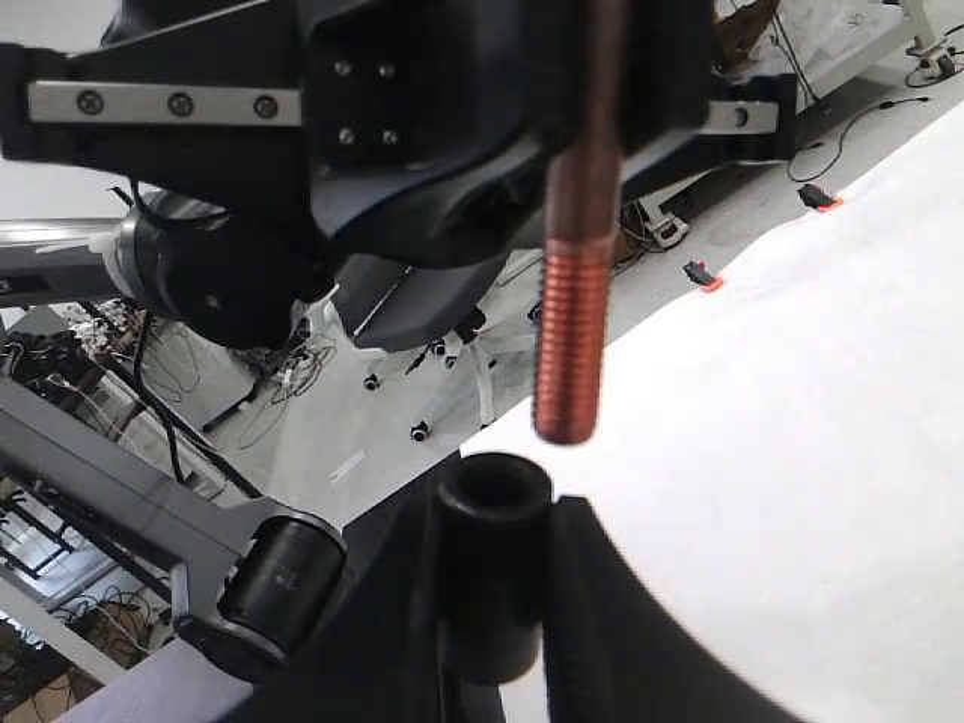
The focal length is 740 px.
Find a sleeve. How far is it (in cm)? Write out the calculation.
Pixel: (491, 565)
Edges: (491, 686), (495, 452)
Size in the image = sqrt((495 - 491)**2 + (686 - 452)**2) = 234 px
Real size ~ 3.5 cm
Depth = focal length * real size / size in the image = 740 * 3.5 / 234 = 11.1 cm
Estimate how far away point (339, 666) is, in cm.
7.5
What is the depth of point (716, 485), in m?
0.527
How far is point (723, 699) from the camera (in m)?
0.069
